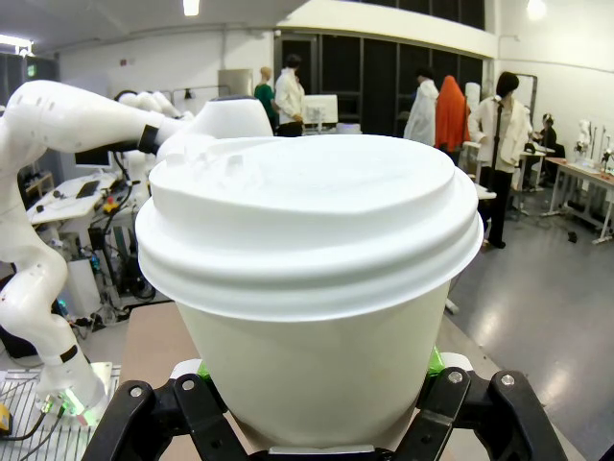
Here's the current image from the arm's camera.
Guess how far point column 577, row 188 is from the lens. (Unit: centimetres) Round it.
Along the camera's viewing axis, point column 577, row 188 is 424 centimetres out.

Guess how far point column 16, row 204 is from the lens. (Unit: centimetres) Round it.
Along the camera's viewing axis, point column 16, row 204 is 55 centimetres out.

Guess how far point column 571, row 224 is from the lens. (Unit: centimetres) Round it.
Along the camera's viewing axis, point column 571, row 224 is 383 centimetres out.

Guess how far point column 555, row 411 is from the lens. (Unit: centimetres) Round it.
Along the camera's viewing axis, point column 555, row 411 is 140 centimetres out.

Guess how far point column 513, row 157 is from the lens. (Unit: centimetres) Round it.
Along the camera's viewing axis, point column 513, row 157 is 279 centimetres out.

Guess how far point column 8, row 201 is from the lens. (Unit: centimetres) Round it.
Along the camera's viewing axis, point column 8, row 201 is 51 centimetres out.

